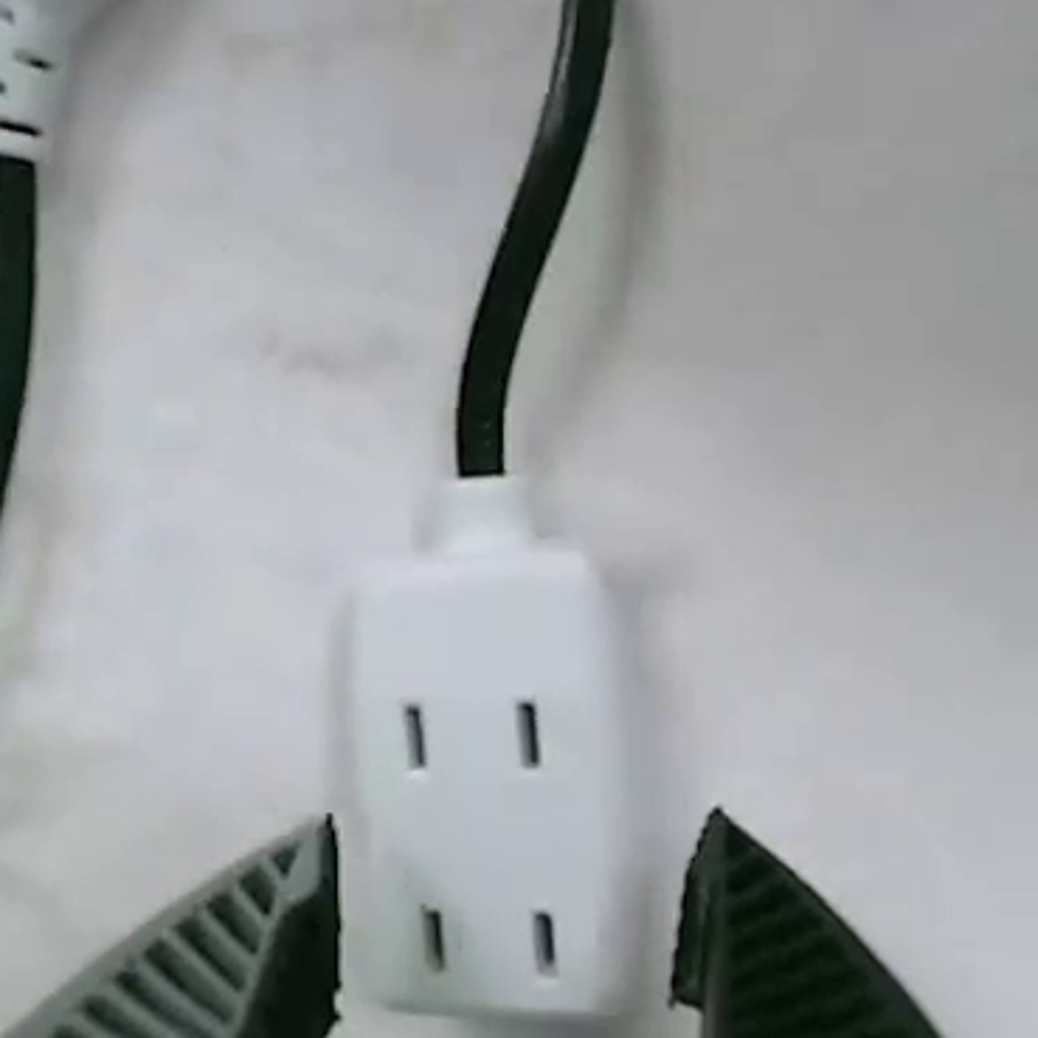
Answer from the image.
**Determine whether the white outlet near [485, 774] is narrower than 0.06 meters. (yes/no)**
Yes

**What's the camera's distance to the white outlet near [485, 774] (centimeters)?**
~14.6 centimeters

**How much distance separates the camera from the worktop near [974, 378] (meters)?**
~0.127 meters

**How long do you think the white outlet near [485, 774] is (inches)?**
~2.5 inches

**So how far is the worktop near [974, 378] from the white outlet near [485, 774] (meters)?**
~0.066 meters

